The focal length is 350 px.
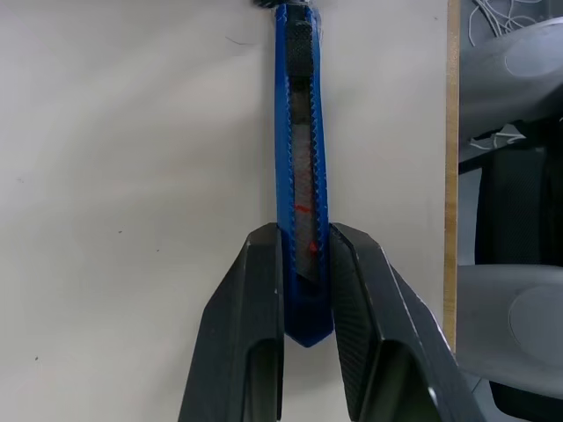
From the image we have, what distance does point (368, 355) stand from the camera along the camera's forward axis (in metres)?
0.06

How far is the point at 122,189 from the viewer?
10.1 cm

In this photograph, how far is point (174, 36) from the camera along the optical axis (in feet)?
0.35

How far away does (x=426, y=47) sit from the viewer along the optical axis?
0.421ft

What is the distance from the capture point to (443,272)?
117 millimetres

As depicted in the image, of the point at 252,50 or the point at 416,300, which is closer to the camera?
the point at 416,300

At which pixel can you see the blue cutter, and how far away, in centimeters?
[301, 167], 9.6 centimeters

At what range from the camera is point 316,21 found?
109mm

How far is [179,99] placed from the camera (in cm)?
10.7

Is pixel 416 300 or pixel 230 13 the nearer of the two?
pixel 416 300

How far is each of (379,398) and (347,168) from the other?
0.07 meters

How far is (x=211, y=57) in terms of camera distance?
0.11 metres

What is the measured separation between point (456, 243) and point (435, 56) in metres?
0.07

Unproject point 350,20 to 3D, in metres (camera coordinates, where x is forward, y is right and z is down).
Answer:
(0.124, 0.025, -0.070)

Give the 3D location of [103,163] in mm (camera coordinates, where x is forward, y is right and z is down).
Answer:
(101, -52, -14)

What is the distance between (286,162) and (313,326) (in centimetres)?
4.4

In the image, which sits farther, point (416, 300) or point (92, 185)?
point (92, 185)

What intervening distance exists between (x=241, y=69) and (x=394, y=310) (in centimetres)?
8.7
